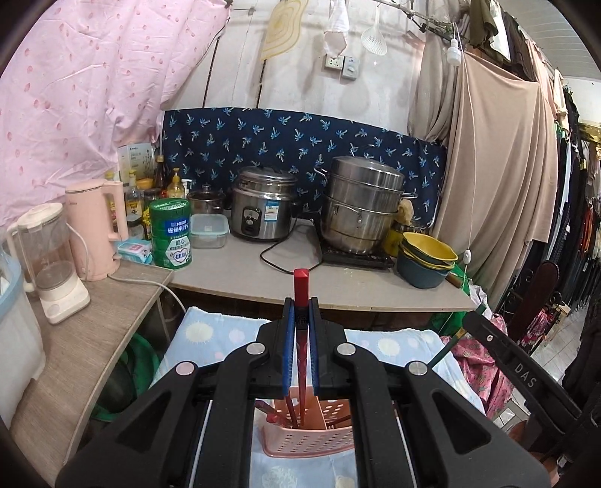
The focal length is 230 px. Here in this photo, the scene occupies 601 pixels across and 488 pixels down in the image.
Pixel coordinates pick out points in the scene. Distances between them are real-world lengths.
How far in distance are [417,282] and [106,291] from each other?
0.950 meters

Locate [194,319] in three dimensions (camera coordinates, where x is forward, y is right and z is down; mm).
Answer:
(472, -246, 175)

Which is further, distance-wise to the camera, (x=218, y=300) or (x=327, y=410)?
(x=218, y=300)

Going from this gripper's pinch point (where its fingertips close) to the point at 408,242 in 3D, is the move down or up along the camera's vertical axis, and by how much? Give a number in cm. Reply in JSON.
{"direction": "up", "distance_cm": 3.9}

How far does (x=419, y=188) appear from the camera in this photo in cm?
100.2

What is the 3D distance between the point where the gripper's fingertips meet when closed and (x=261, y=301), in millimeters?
477

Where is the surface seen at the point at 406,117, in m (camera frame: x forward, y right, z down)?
(1.037, 0.581, -0.691)

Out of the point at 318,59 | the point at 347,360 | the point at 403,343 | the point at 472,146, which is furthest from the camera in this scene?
the point at 318,59

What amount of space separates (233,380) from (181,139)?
3.853 ft

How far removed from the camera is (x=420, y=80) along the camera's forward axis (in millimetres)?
894

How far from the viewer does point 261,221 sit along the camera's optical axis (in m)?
0.810

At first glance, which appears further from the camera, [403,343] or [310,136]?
[310,136]

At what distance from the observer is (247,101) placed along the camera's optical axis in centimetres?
96.6

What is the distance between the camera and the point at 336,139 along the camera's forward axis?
967 mm

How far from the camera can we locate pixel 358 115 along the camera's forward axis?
1028 mm

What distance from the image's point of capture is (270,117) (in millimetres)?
914

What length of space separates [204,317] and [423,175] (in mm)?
1081

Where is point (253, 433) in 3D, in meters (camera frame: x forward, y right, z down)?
(0.266, -0.075, 0.299)

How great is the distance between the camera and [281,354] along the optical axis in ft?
0.262

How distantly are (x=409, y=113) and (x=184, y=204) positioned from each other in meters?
1.185

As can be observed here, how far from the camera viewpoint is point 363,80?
946 millimetres

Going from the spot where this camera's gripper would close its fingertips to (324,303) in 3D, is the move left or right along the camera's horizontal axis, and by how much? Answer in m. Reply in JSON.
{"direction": "right", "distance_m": 0.062}

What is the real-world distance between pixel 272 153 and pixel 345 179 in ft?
1.402

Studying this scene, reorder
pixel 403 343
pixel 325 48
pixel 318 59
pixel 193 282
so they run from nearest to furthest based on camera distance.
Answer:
pixel 403 343, pixel 193 282, pixel 325 48, pixel 318 59

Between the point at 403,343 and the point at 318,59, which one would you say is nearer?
the point at 403,343

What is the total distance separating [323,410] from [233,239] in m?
0.688

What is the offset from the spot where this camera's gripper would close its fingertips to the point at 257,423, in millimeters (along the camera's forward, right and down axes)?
(155, -70, 256)
